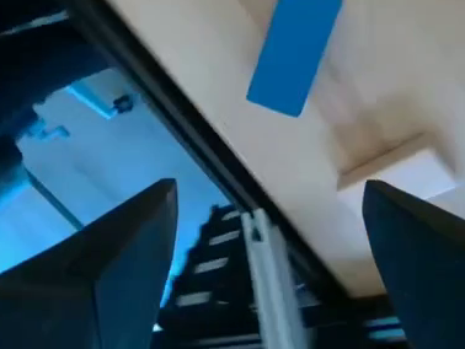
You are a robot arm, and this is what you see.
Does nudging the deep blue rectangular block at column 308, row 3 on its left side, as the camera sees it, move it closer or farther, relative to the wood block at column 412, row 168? closer
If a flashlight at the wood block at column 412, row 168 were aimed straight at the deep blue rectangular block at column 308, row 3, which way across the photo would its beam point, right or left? left
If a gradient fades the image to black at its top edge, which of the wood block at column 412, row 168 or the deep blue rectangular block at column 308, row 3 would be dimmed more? the deep blue rectangular block
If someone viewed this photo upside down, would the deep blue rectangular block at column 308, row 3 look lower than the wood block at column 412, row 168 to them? yes
